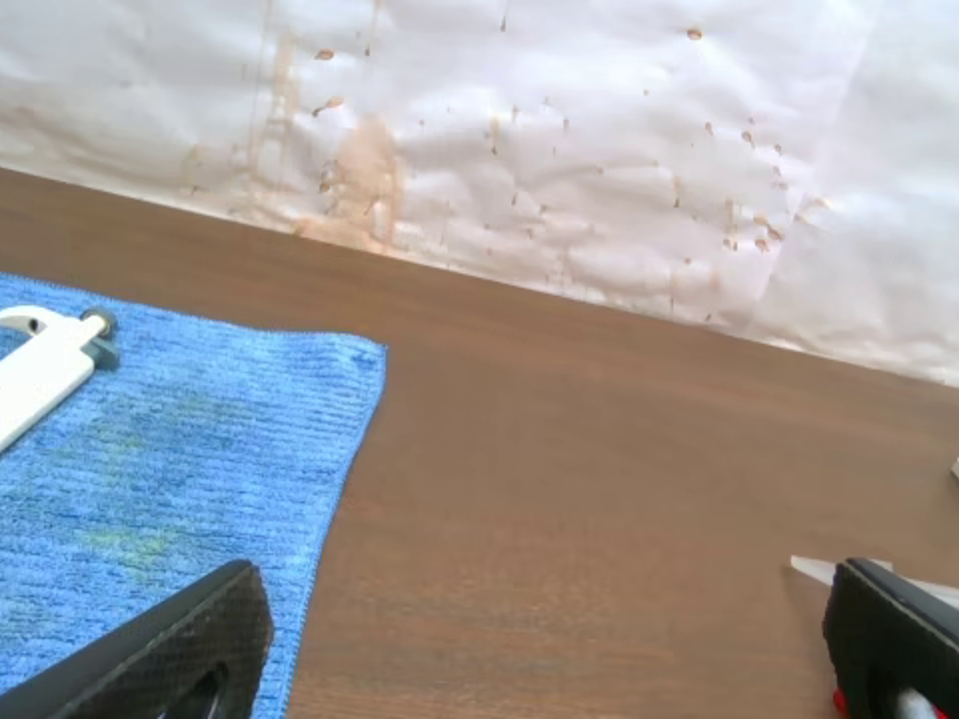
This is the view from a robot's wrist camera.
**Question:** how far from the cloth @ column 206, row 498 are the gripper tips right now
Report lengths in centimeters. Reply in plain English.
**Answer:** Measured from the fingertips, the cloth @ column 206, row 498 is 26.2 cm away.

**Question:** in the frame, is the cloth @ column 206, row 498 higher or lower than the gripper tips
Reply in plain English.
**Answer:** The cloth @ column 206, row 498 is higher in the frame.

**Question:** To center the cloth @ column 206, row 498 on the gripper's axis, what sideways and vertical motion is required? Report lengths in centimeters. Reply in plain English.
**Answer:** In the gripper frame, pointing the fingers straight at the cloth @ column 206, row 498 calls for a shift of 16.6 cm to the left and 12.1 cm down.

